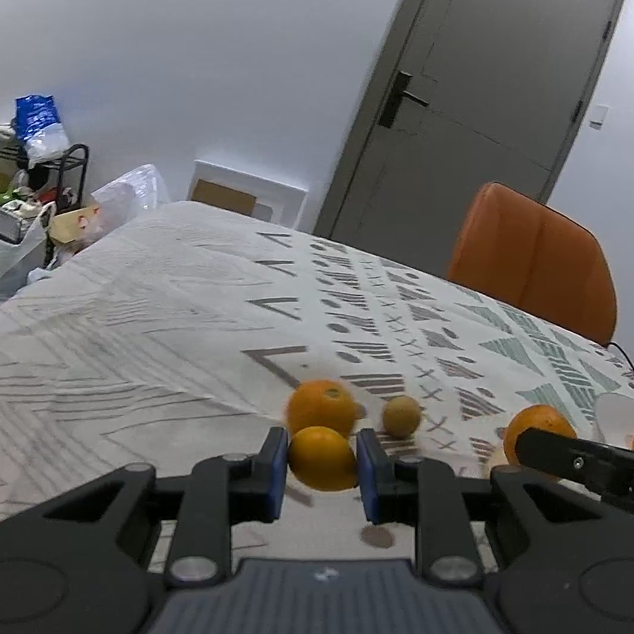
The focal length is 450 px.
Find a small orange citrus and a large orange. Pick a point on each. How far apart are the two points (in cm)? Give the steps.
Small orange citrus: pixel (320, 456), depth ≈ 13.0 cm
Large orange: pixel (320, 402), depth ≈ 22.7 cm
Offset in the image plane ≈ 0.2 cm
Depth offset = 22.7 - 13.0 = 9.7 cm
Distance = √(offset in the image plane² + depth offset²) = √(0.2² + 9.7²) = 9.7 cm
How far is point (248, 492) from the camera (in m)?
0.095
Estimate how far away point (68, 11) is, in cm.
122.5
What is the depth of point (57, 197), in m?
1.471
